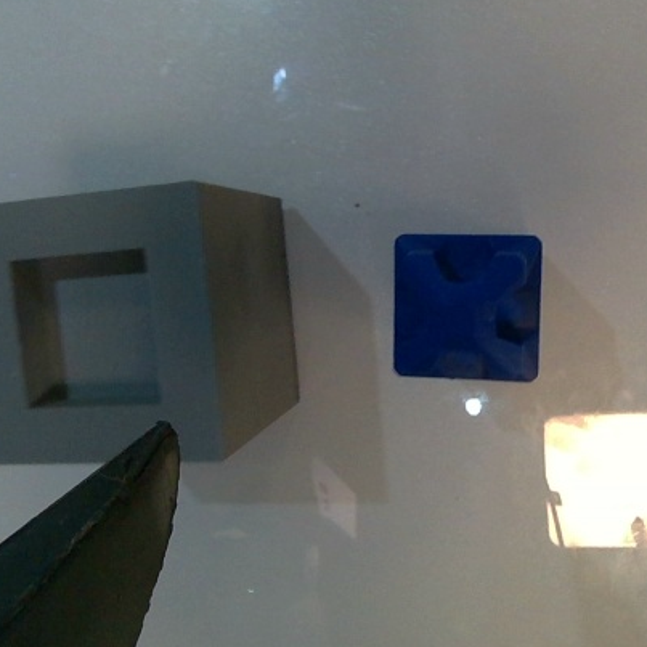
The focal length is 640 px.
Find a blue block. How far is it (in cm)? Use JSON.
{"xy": [467, 309], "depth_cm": 18.3}
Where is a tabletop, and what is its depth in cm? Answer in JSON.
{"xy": [646, 108], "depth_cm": 24.5}
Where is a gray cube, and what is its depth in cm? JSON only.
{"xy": [124, 325], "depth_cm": 22.0}
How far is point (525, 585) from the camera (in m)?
0.27
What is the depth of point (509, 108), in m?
0.25
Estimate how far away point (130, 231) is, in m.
0.20
